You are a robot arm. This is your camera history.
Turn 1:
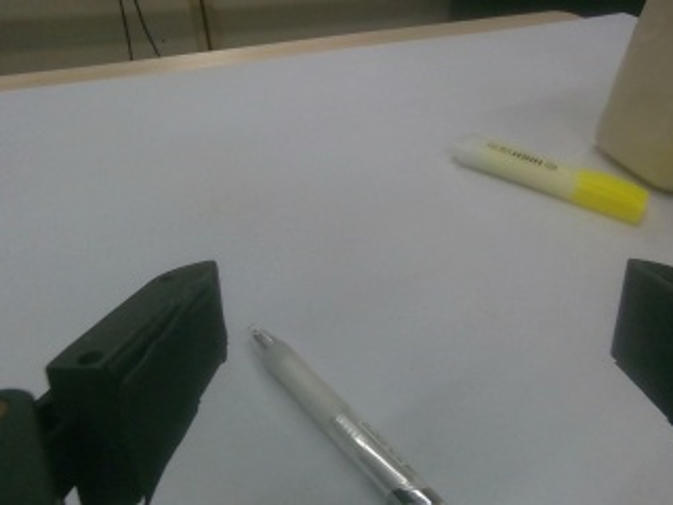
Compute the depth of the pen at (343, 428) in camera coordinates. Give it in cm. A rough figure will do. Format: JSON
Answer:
{"result_cm": 16}
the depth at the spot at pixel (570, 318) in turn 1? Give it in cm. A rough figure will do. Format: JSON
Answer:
{"result_cm": 20}
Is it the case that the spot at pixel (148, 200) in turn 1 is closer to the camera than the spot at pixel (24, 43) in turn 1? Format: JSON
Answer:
{"result": true}
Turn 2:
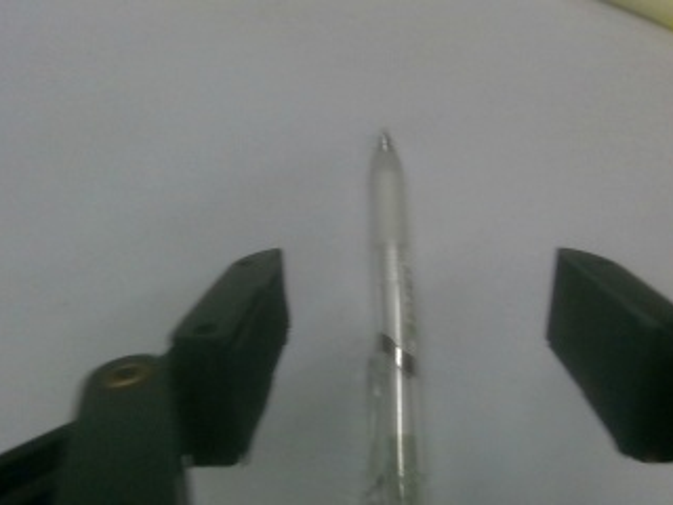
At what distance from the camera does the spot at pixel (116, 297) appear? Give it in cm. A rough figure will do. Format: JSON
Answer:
{"result_cm": 15}
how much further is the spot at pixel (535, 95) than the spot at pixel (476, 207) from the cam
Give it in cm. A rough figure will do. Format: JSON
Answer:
{"result_cm": 3}
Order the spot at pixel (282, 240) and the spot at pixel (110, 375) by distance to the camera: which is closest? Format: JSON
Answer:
{"result": "spot at pixel (110, 375)"}
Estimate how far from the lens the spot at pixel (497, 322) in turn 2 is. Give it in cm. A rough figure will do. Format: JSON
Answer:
{"result_cm": 15}
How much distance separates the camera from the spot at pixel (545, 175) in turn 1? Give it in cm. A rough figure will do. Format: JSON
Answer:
{"result_cm": 27}
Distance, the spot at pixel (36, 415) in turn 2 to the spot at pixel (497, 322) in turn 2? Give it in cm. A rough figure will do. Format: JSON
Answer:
{"result_cm": 14}
